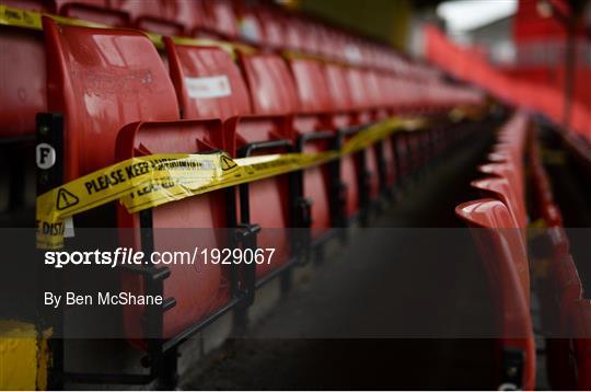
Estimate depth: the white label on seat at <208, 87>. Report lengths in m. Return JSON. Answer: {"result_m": 2.38}
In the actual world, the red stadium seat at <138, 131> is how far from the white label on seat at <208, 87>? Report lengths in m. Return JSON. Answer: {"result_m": 0.56}
